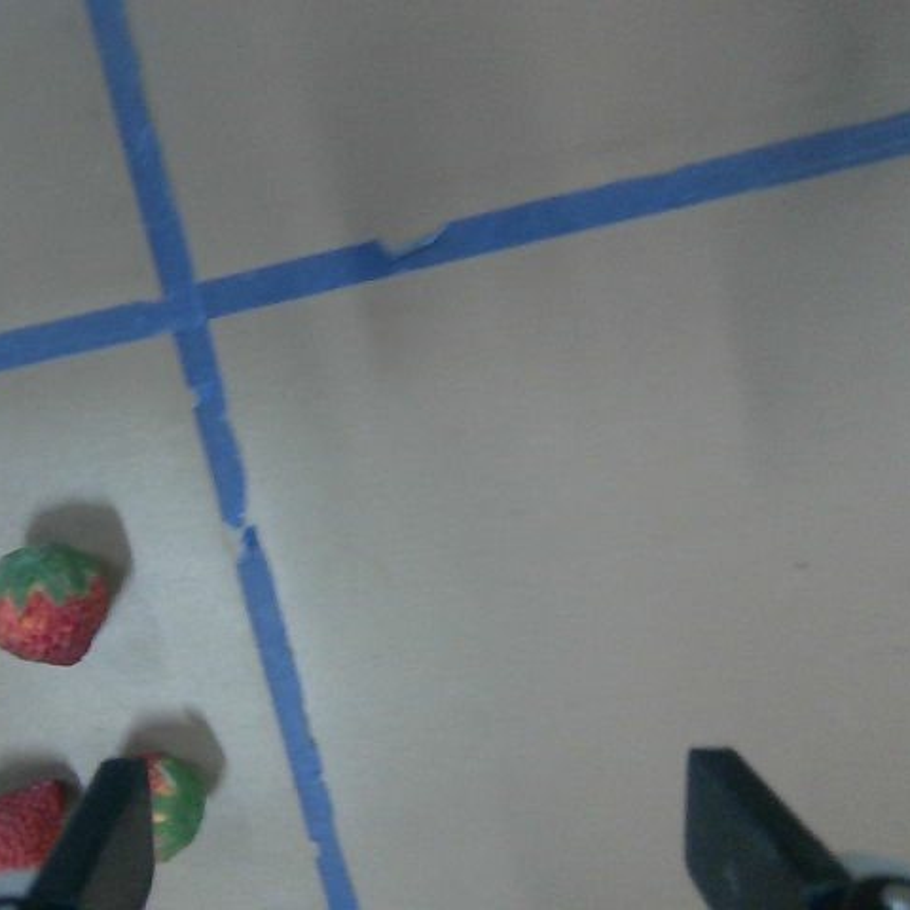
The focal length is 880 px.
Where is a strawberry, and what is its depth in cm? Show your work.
Location: (50, 588)
Edges: (48, 545), (48, 662)
Apparent span = 662 - 545 = 117 px
Actual span ≈ 3.1 cm
Depth = focal length · actual span / apparent span = 880 · 3.1 / 117 = 23.3 cm
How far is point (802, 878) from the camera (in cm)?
11.0
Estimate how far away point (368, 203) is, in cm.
22.3
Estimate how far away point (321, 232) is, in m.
0.23
